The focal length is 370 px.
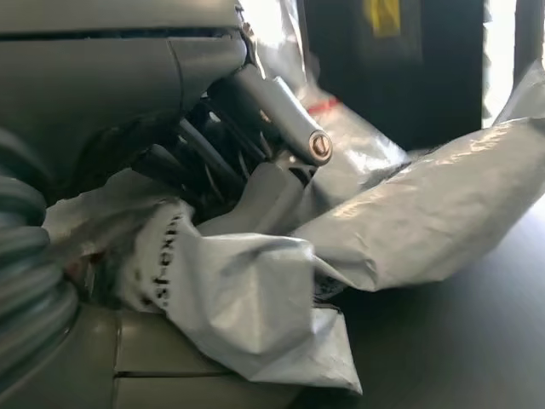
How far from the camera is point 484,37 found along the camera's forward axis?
0.240 m

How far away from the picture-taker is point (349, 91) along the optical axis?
29.0 cm

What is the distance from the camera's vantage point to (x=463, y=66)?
251mm

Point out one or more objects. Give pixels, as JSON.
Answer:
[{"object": "grey parcel film", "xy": [411, 214]}]

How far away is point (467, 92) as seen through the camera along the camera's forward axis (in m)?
0.254
